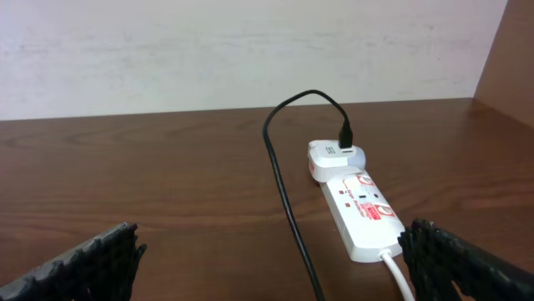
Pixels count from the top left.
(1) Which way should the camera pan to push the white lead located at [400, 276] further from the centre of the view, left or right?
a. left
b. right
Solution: a
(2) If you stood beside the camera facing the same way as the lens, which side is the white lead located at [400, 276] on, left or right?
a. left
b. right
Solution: b
